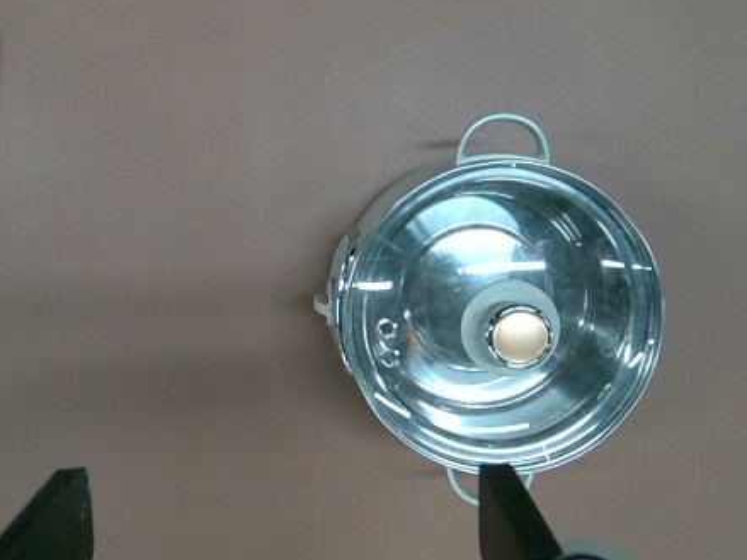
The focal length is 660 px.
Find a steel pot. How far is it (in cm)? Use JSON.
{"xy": [489, 303], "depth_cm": 46.5}
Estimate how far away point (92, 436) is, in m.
0.649
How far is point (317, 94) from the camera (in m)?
0.618
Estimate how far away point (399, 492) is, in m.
0.645
